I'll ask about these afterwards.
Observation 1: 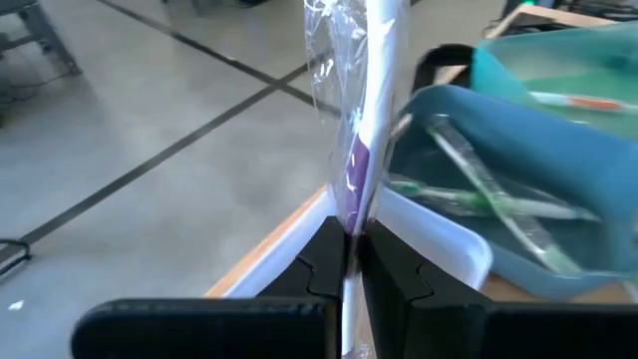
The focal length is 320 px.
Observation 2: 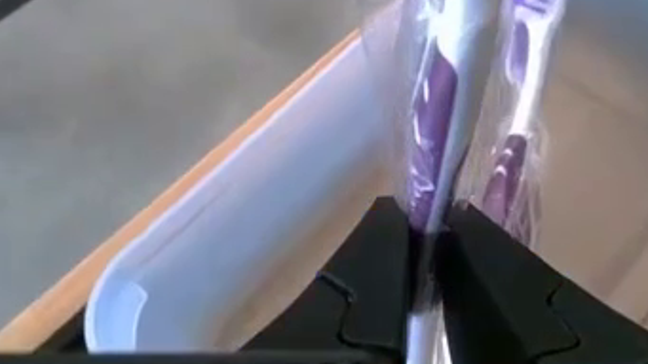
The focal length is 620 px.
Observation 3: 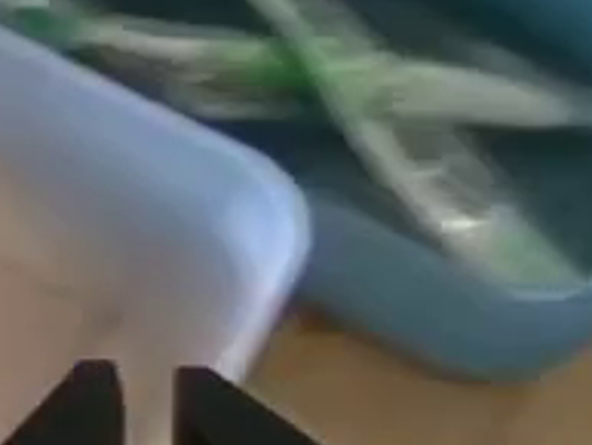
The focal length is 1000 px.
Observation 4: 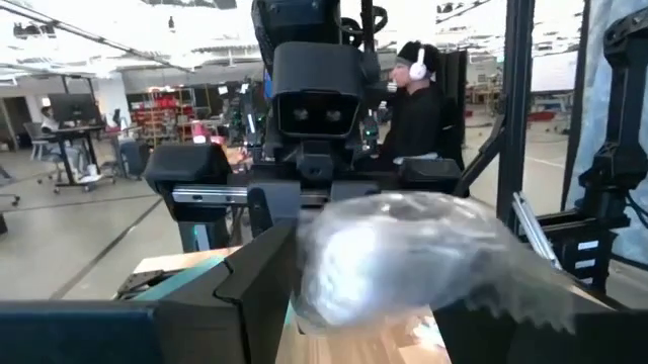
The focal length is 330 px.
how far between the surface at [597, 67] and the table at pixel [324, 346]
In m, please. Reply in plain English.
The distance is about 2.40 meters.
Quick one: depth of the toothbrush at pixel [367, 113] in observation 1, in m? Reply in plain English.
Roughly 0.09 meters.
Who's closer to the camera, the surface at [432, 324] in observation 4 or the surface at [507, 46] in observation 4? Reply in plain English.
It's the surface at [432, 324] in observation 4.
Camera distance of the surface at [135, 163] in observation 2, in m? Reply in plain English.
Somewhere near 1.28 meters.
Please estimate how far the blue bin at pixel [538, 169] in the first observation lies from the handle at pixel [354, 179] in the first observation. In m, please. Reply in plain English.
I'd say 0.31 meters.
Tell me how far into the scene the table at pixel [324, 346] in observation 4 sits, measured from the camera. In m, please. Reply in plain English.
Roughly 0.44 meters.
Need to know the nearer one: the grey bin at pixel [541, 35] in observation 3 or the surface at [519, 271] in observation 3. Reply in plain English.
It looks like the surface at [519, 271] in observation 3 is nearer.
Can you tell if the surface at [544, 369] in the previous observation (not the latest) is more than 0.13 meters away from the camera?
Yes.
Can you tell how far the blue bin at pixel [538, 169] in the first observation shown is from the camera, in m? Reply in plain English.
Depth: 0.32 meters.
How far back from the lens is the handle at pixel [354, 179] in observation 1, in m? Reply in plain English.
That's 0.09 meters.
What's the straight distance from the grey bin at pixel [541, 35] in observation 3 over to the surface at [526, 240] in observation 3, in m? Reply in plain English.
~0.09 meters
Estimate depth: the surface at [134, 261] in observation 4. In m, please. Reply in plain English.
Depth: 2.71 meters.
